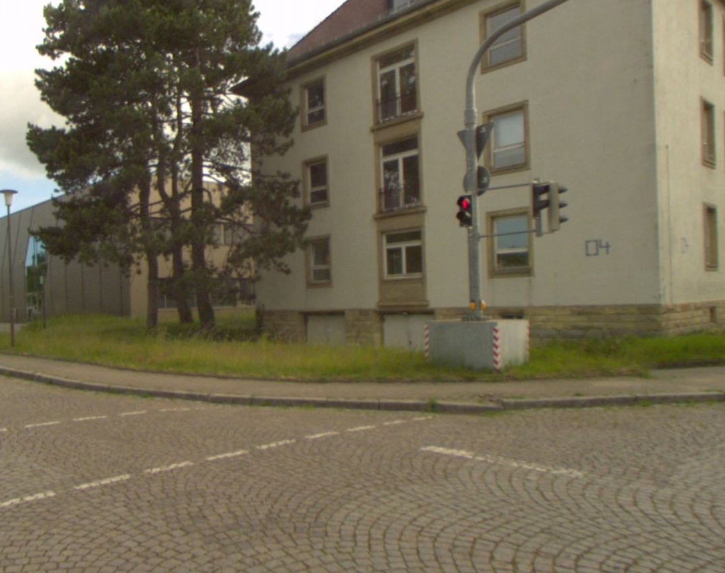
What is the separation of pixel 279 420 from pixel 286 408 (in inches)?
35.9

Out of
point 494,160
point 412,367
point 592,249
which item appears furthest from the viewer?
point 494,160

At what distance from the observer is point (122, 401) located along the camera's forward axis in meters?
10.4

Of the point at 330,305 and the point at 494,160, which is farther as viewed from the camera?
the point at 330,305

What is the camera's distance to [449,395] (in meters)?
10.7

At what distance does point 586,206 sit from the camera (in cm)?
2071

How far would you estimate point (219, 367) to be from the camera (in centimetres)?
1288

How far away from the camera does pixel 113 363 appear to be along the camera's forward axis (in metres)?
14.1

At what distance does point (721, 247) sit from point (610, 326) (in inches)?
265

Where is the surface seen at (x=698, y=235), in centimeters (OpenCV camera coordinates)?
(993, -151, 2222)

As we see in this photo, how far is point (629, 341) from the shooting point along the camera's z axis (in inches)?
731

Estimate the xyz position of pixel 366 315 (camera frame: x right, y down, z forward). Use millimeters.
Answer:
(-113, 1209, 25615)

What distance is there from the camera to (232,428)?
26.0ft

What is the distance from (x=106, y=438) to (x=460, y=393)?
6.08m

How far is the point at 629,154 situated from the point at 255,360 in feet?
43.0

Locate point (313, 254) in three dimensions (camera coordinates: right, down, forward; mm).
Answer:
(-2470, -1408, 27720)

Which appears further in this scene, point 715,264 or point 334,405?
point 715,264

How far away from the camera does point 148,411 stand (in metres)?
9.34

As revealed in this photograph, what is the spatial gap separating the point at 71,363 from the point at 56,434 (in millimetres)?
8327

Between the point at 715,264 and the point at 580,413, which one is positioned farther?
the point at 715,264

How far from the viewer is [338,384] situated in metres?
11.5

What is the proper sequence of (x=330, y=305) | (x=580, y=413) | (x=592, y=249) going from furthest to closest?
(x=330, y=305), (x=592, y=249), (x=580, y=413)

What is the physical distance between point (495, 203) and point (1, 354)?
1736 cm
